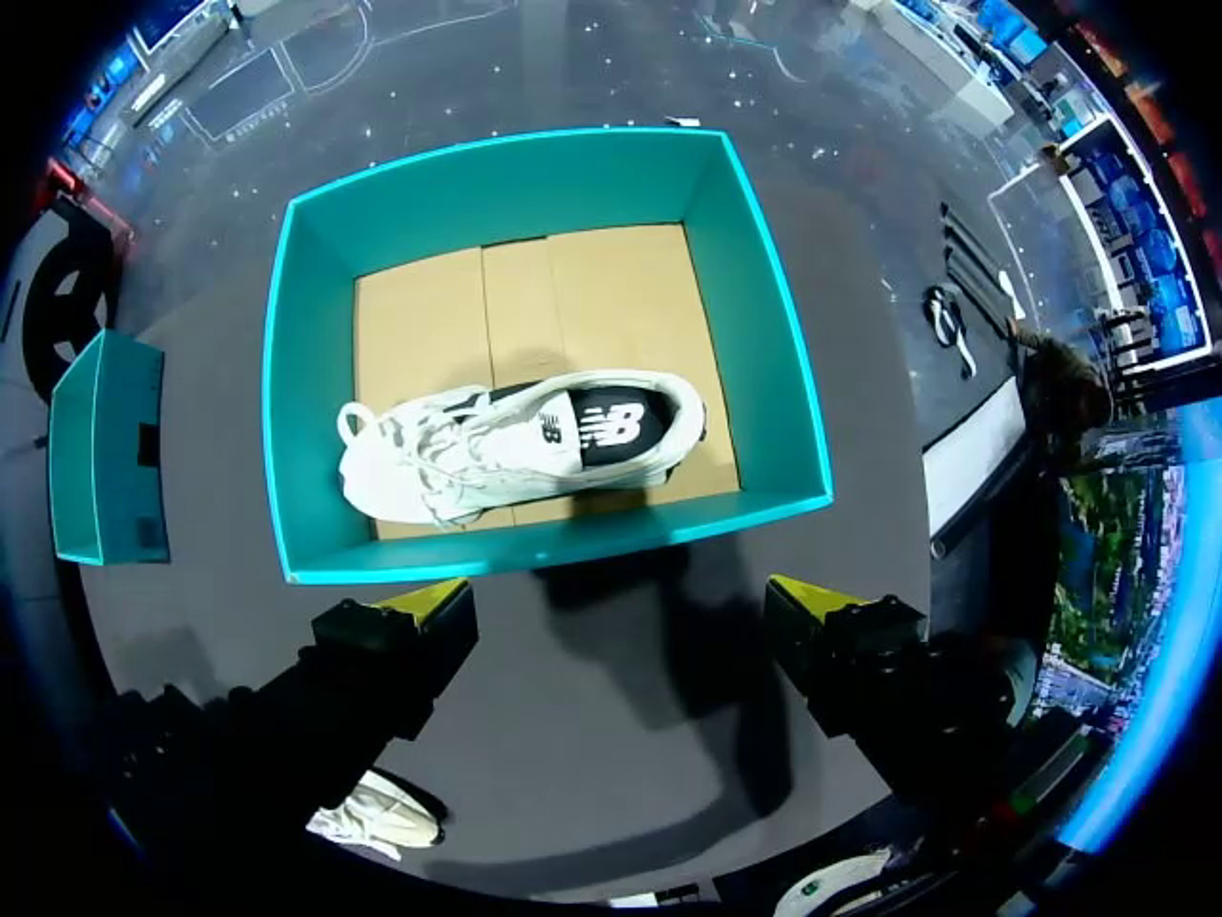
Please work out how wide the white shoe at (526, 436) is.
approx. 3.0 inches

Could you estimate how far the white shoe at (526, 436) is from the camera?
approx. 10.3 inches

